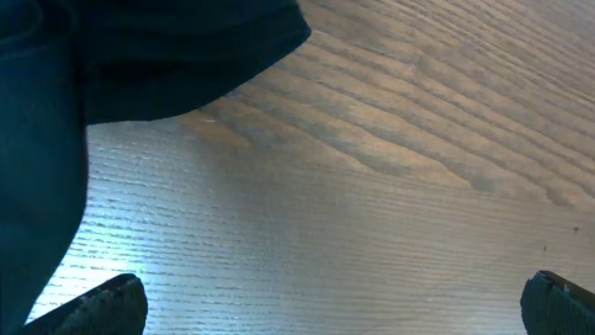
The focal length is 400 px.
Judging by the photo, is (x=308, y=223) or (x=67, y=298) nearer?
(x=67, y=298)

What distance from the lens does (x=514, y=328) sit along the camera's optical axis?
31.2 cm

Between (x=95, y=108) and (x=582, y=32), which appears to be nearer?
(x=95, y=108)

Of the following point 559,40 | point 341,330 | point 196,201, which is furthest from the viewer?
point 559,40

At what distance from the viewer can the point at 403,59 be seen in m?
0.240

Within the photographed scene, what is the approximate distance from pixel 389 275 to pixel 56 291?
18.5cm

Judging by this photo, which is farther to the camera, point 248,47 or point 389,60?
point 389,60

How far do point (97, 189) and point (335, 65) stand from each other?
13.7 centimetres

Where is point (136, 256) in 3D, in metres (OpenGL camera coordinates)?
(-0.079, -0.044, -0.209)

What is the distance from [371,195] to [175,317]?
129 millimetres

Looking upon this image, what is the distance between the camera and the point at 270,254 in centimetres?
23.2

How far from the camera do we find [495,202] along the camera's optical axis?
28.5cm

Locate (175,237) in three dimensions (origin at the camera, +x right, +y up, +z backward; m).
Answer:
(-0.062, -0.035, -0.213)

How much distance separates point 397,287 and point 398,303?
12 millimetres

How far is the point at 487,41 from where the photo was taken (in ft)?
0.851

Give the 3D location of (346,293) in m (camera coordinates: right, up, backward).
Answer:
(0.032, -0.079, -0.254)

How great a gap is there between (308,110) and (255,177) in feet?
0.157

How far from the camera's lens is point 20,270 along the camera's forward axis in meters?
0.187

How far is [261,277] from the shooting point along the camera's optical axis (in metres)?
0.233

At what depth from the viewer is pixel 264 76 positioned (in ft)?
0.703

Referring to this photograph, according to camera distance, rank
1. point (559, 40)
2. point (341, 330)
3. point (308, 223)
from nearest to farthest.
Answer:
point (308, 223) → point (341, 330) → point (559, 40)

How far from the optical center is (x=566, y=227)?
12.43 inches

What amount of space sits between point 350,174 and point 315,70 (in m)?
0.065
